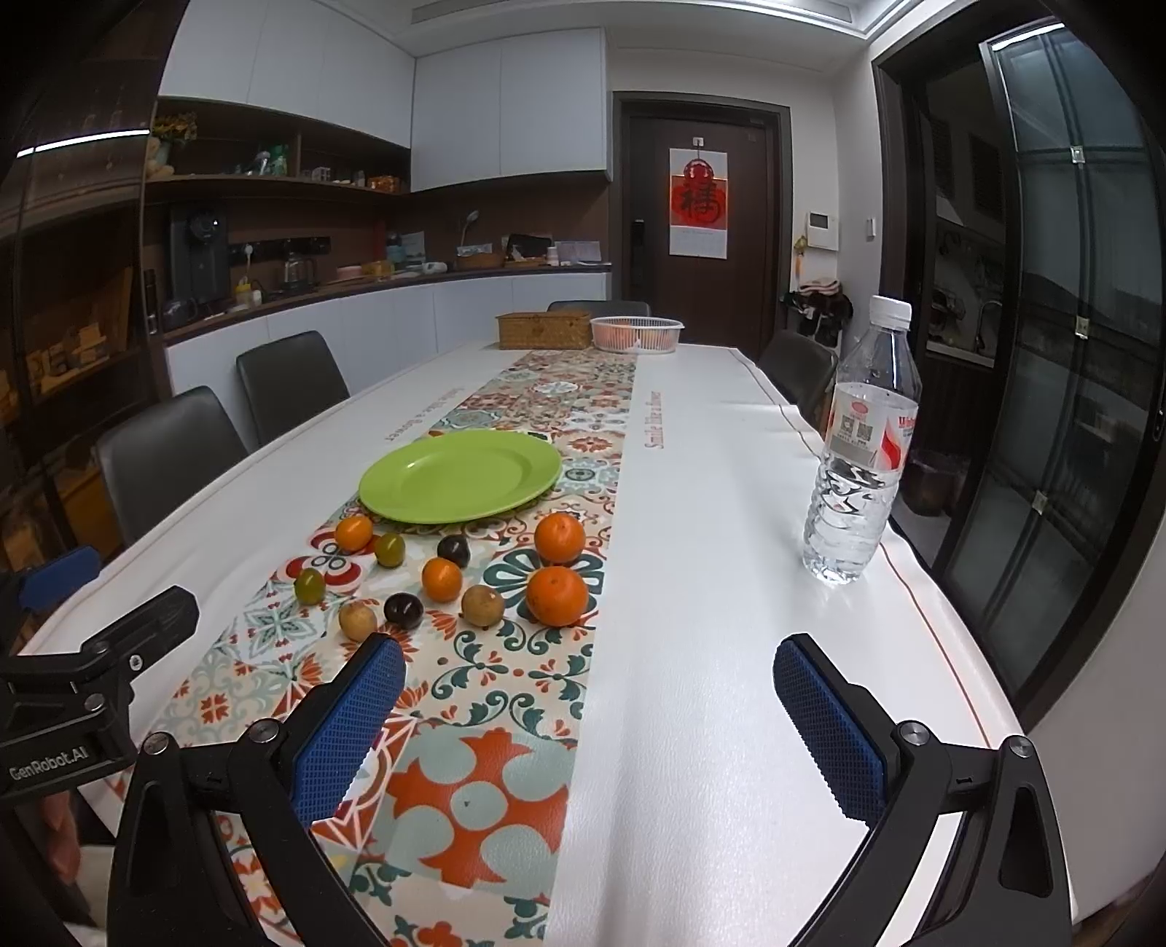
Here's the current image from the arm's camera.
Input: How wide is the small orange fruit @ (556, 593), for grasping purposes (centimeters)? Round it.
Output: approx. 4 cm
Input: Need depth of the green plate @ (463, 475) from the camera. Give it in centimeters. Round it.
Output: approx. 48 cm
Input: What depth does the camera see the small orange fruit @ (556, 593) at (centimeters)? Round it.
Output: approx. 28 cm
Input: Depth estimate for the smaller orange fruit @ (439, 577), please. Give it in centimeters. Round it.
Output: approx. 30 cm
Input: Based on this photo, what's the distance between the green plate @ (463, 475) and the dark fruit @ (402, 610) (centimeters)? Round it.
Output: approx. 23 cm
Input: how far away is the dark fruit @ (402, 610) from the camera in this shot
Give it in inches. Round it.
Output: approx. 11 in
